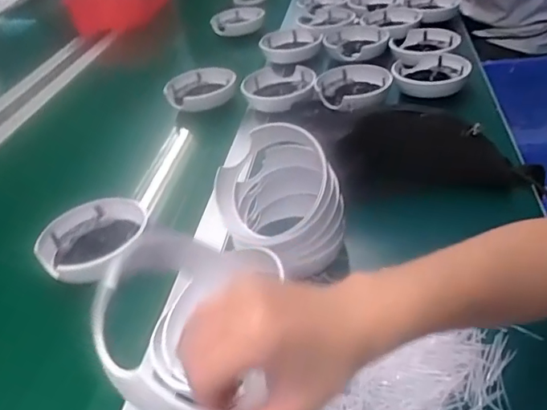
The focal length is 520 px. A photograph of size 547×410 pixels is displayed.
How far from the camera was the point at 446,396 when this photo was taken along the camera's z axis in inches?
15.40

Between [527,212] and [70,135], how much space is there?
1.542 m

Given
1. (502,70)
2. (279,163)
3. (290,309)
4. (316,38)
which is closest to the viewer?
(290,309)

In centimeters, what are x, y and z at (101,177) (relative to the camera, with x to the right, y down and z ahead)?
(-62.5, -10.1, 194.7)

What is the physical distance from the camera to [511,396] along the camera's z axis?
0.388m

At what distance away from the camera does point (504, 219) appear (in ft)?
2.020

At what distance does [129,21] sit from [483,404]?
4.241ft

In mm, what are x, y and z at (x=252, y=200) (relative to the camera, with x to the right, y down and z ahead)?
(-23, -5, 587)

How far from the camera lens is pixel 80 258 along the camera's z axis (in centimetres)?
61.1

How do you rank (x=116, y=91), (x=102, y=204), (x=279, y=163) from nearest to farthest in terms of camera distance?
(x=279, y=163) → (x=102, y=204) → (x=116, y=91)

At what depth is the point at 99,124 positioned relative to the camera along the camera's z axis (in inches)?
70.73

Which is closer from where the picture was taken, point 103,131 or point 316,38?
point 316,38

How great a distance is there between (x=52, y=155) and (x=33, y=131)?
10.2 centimetres

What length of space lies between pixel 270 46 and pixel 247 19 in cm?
21.5

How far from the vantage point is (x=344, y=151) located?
601 mm

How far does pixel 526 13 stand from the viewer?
1.209 meters

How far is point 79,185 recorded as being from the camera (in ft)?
6.204

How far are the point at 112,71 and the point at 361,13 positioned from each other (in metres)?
0.911

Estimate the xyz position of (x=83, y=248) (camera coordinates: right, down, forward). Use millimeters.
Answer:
(-216, 49, 612)

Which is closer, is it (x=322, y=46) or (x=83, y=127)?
(x=322, y=46)

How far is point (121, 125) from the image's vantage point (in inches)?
71.86

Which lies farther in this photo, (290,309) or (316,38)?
(316,38)

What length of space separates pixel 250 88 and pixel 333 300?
64.8 cm
